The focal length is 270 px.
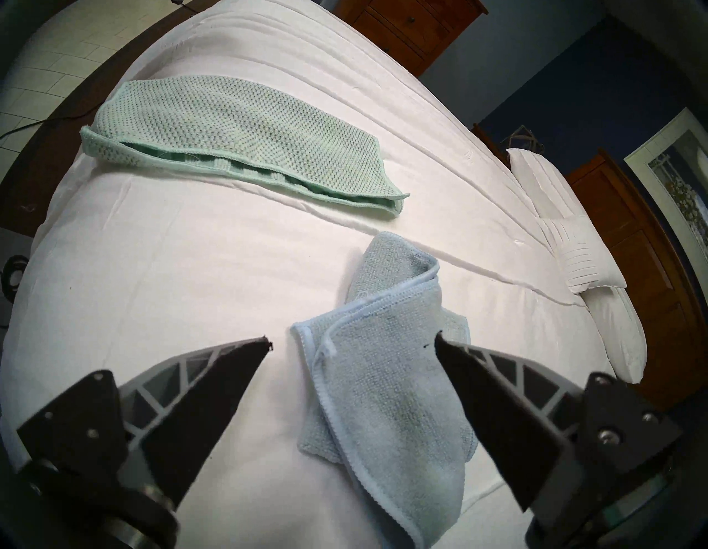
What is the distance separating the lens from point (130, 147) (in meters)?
0.153

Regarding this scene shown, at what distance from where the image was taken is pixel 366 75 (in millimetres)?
456

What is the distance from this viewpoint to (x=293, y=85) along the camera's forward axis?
0.301 metres

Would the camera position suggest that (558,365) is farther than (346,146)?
Yes

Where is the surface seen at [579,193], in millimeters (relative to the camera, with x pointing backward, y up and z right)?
(-1572, 500, 1530)

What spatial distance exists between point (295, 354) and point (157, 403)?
0.084m

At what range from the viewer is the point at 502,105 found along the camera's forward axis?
7.554ft

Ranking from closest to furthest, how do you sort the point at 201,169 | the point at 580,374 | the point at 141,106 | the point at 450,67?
the point at 201,169 → the point at 141,106 → the point at 580,374 → the point at 450,67

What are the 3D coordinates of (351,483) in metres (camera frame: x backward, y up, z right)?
(-0.121, -0.107, 0.001)

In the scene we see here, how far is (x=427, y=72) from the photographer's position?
78.23 inches

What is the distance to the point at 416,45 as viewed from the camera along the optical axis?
4.734 ft

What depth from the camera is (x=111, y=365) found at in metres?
0.097

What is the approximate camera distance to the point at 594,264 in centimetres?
86.3

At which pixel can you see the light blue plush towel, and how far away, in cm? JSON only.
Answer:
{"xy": [383, 383], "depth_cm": 14.1}

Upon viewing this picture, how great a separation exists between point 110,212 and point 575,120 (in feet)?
8.859

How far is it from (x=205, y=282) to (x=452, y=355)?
0.121 m

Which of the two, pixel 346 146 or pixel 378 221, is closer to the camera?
pixel 378 221

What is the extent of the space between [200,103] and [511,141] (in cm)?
220.1
